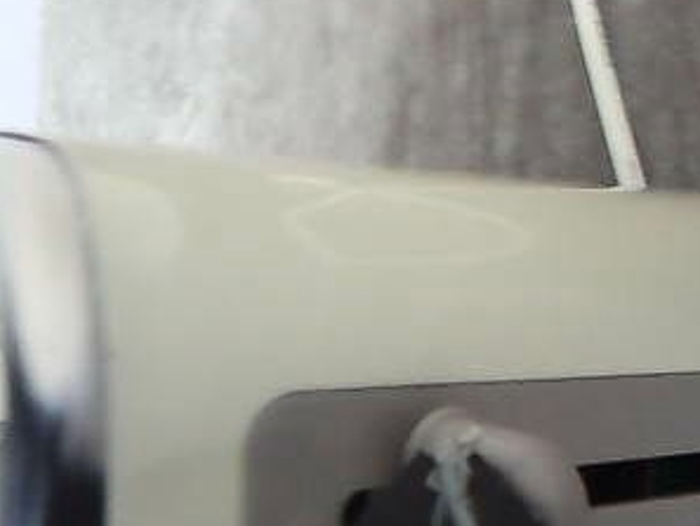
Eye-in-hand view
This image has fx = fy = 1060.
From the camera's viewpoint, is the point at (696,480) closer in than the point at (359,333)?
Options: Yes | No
No
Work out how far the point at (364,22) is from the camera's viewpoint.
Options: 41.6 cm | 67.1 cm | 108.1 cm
41.6 cm
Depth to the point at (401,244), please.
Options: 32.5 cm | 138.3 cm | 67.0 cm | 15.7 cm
15.7 cm
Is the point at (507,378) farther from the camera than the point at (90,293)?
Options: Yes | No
Yes
